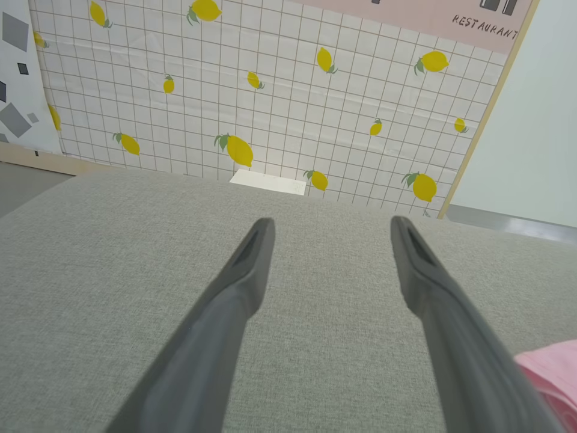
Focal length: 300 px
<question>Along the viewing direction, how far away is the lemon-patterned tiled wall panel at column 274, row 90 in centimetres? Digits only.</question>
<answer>79.8</answer>
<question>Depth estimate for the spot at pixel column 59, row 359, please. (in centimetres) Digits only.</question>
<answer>19.6</answer>
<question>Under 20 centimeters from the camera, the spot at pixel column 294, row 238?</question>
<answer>no</answer>
